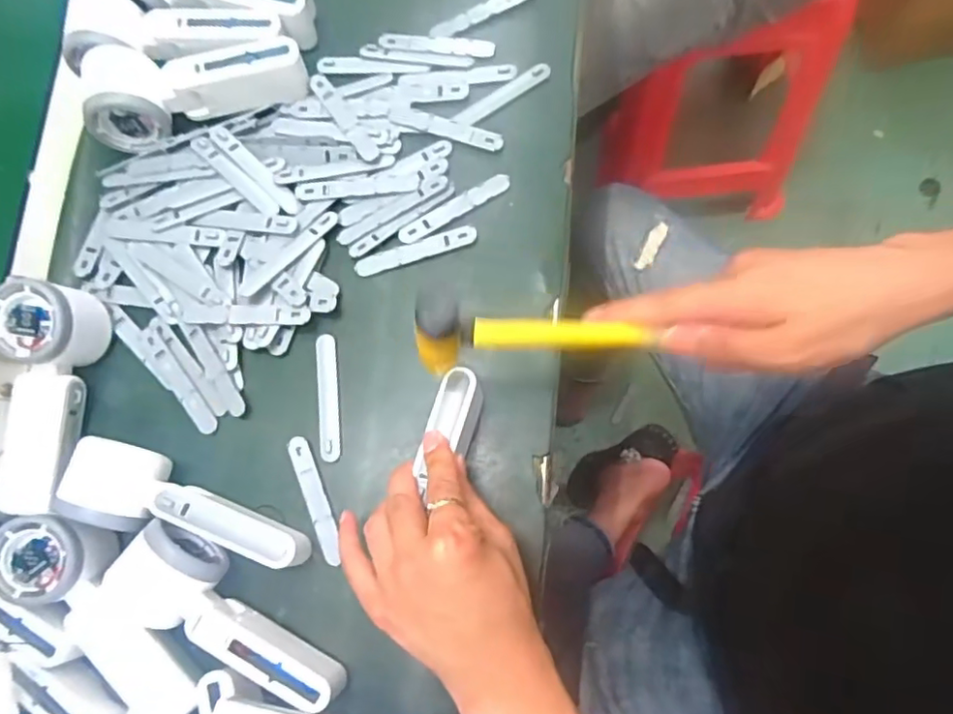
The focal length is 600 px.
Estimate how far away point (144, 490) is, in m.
0.381
